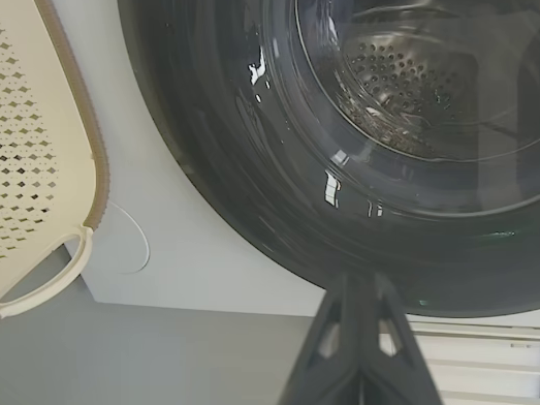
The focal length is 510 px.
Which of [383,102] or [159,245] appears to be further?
[159,245]

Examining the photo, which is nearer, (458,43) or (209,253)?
(458,43)

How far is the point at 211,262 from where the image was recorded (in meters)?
0.54

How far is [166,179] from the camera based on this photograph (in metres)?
0.49

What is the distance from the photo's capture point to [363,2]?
0.38 m

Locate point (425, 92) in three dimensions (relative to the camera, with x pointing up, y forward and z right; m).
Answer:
(0.090, 0.395, 0.127)

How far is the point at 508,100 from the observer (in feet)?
1.22

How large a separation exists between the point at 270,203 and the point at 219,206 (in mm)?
45

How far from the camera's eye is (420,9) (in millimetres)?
367

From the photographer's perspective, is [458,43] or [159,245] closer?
[458,43]

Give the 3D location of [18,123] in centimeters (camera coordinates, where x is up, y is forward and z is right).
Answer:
(6.8, 47.4, -21.2)

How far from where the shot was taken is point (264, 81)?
391 millimetres

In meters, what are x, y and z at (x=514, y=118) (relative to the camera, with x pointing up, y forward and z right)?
(0.068, 0.373, 0.195)

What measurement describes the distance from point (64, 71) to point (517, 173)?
382 millimetres

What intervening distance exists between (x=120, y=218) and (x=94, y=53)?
0.17 m

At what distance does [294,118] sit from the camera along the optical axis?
41.3 cm

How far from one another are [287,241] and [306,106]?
0.11 meters

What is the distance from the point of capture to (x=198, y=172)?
0.42 meters

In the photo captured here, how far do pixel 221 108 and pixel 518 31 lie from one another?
0.760ft

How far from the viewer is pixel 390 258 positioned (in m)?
0.42

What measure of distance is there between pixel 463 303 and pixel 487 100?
0.569 feet
